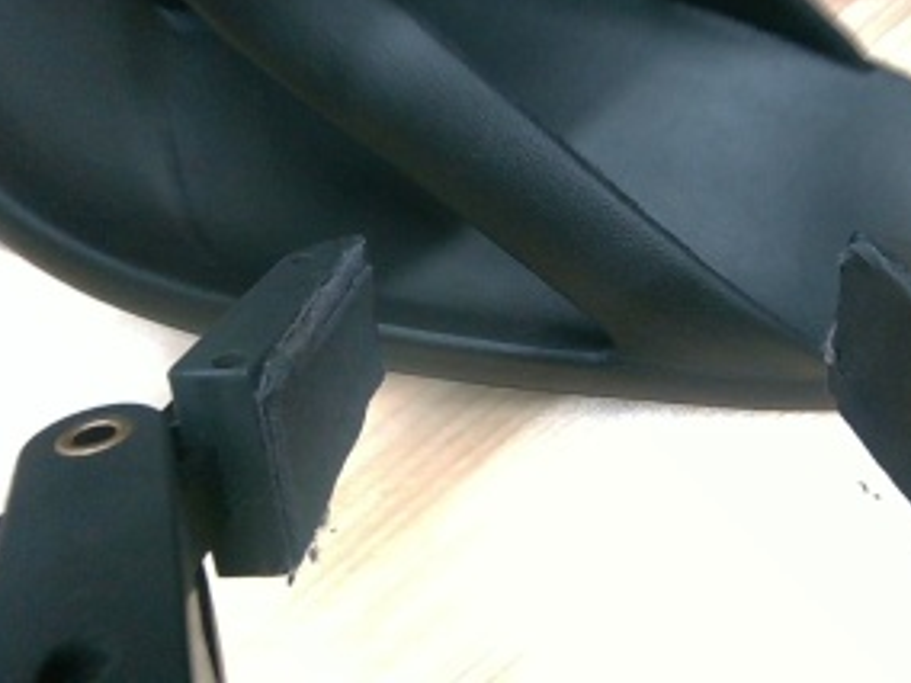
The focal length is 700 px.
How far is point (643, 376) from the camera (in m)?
0.154
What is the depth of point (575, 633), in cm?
16.5
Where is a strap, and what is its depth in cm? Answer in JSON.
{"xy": [293, 8], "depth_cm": 9.8}
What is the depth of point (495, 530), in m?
0.167
